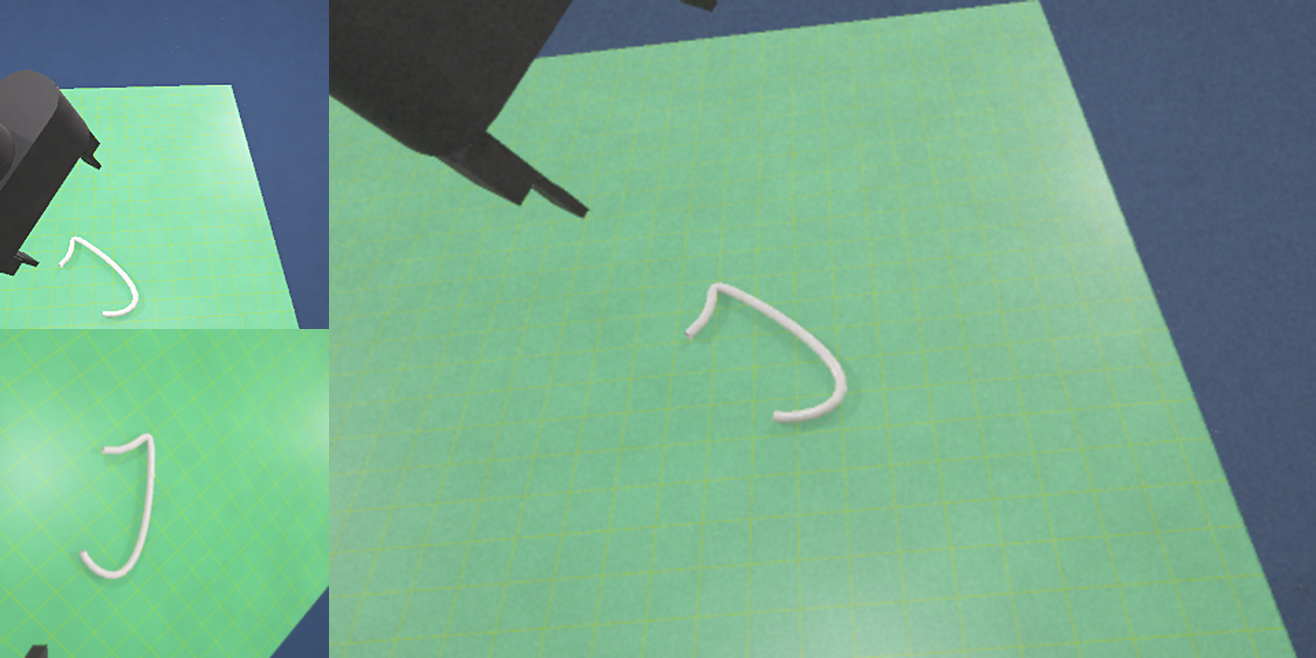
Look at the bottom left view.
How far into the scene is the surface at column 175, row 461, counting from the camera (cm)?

39.1 centimeters.

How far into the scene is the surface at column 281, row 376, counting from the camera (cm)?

43.7 centimeters.

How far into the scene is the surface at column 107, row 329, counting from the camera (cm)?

34.8 centimeters.

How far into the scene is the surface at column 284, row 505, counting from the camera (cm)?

45.6 centimeters.

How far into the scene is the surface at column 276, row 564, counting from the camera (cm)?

45.9 centimeters.

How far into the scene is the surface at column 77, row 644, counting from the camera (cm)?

36.8 centimeters.

